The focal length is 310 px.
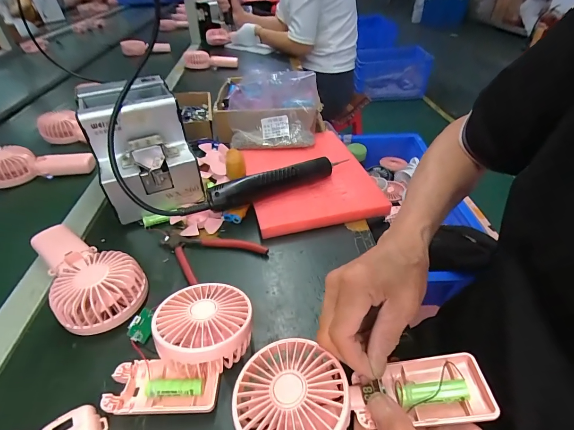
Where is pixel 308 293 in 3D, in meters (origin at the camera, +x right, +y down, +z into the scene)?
(0.024, 0.090, 0.355)

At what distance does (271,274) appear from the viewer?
14.95 inches

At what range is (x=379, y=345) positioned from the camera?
0.771 ft

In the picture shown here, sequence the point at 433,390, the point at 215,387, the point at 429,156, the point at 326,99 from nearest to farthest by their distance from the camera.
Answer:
1. the point at 433,390
2. the point at 215,387
3. the point at 429,156
4. the point at 326,99

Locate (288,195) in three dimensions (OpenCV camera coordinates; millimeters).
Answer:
(3, -30, 468)

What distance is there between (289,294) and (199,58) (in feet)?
2.953

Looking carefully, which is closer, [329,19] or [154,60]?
[329,19]

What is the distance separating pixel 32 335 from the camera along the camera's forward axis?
1.046ft

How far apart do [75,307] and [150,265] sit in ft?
0.330

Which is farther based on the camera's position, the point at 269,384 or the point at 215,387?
the point at 215,387

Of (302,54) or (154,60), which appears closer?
(302,54)

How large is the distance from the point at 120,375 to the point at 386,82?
2.315m

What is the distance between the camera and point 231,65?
1023 millimetres

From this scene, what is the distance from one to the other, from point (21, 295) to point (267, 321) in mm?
281

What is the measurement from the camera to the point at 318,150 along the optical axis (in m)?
0.567

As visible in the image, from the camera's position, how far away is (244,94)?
0.655 meters

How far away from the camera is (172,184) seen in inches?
17.37

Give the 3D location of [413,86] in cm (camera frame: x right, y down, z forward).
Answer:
(93.8, -95.9, 229.3)

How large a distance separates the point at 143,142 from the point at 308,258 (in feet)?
0.889

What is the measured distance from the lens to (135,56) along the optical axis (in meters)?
1.167

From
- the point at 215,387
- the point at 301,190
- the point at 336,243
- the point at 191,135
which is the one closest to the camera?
the point at 215,387

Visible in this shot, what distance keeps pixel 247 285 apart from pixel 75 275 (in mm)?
181

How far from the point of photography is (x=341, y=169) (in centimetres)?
50.9
